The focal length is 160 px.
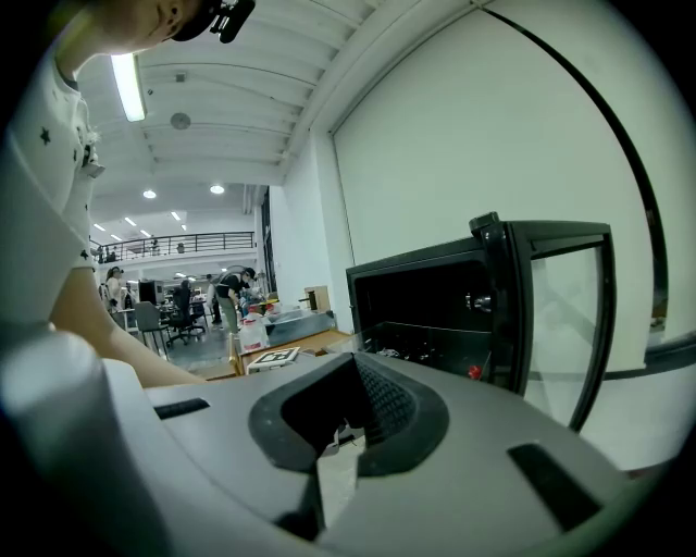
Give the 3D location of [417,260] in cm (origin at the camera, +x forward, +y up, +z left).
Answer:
(27.5, 2.3, -11.6)

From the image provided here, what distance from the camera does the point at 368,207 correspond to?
1.172 metres

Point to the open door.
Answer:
(556, 316)

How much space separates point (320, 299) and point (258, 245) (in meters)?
5.110

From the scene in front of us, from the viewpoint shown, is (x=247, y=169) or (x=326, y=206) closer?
(x=326, y=206)

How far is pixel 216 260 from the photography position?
17.003 ft

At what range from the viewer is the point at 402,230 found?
949 millimetres

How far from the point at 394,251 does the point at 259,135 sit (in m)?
2.198

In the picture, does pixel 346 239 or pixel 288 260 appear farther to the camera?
pixel 288 260

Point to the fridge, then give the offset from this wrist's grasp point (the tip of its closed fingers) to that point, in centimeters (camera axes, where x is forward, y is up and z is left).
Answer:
(434, 300), offset (43.6, -4.3, -30.4)

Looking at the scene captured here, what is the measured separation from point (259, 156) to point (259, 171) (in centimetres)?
22.6

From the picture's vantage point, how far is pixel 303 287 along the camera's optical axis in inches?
72.25

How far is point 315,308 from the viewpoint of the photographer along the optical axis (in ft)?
4.687

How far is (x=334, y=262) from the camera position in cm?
131.2

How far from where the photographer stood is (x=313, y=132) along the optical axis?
1337 millimetres

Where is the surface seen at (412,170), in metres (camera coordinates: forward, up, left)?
(0.826, 0.599, -0.359)

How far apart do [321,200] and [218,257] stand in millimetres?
6135

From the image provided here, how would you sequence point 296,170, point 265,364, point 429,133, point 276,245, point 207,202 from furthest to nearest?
point 207,202, point 276,245, point 296,170, point 429,133, point 265,364

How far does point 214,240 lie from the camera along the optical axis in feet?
16.830
